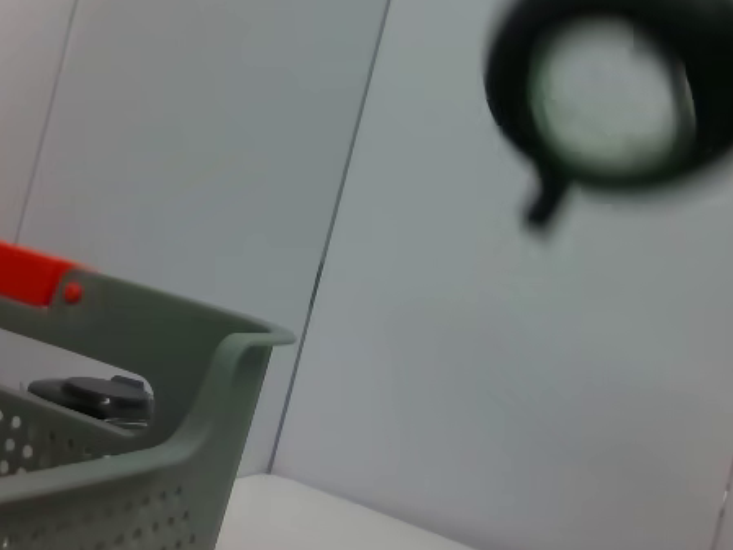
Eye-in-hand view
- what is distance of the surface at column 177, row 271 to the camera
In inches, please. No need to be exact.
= 29
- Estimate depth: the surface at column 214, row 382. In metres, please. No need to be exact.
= 0.33
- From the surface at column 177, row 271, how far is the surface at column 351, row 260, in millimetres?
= 230
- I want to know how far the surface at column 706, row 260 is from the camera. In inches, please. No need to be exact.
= 33
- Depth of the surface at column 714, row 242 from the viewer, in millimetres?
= 831
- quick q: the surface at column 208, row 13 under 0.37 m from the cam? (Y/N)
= N.
